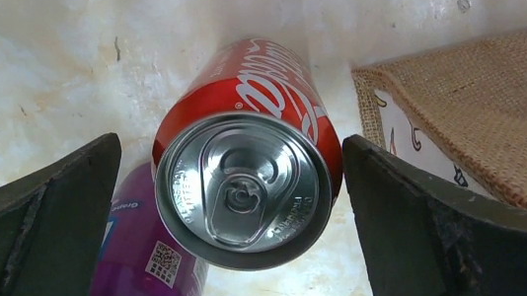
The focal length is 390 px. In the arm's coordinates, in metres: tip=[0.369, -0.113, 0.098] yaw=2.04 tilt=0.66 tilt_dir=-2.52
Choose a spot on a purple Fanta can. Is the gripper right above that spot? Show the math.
Purple Fanta can: pixel (148, 283)
Going straight down, the gripper lands at: (231, 145)
Offset right in the image ≈ -0.030 m
Offset up in the image ≈ -0.051 m
Image right, in the arm's axes = (cos(yaw), sin(yaw)) = (cos(2.04), sin(2.04)) = (-0.452, 0.892)
Image up, in the arm's axes = (-sin(yaw), cos(yaw)) = (-0.892, -0.452)
Move = offset right × image right + offset up × image up = -0.030 × (-0.452, 0.892) + (-0.051) × (-0.892, -0.452) = (0.059, -0.004) m
New position = tip + move = (0.369, -0.113) + (0.059, -0.004) = (0.428, -0.117) m
Length of the move = √(0.059² + (-0.004)²) = 0.059 m
Lined up (within 0.02 m)? 0.059 ≥ 0.02, so no
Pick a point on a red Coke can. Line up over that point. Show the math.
Red Coke can: pixel (247, 154)
Going straight down, the gripper lands at: (231, 145)
Offset right in the image ≈ 0.008 m
Offset up in the image ≈ 0.007 m, after correcting for the viewing angle (in raw pixels, the point is below the landing spot)
Image right, in the arm's axes = (cos(yaw), sin(yaw)) = (cos(2.04), sin(2.04)) = (-0.452, 0.892)
Image up, in the arm's axes = (-sin(yaw), cos(yaw)) = (-0.892, -0.452)
Move = offset right × image right + offset up × image up = 0.008 × (-0.452, 0.892) + 0.007 × (-0.892, -0.452) = (-0.010, 0.004) m
New position = tip + move = (0.369, -0.113) + (-0.010, 0.004) = (0.359, -0.109) m
Length of the move = √((-0.010)² + 0.004²) = 0.011 m
Lined up to begin with (within 0.02 m)? 0.011 < 0.02, so yes
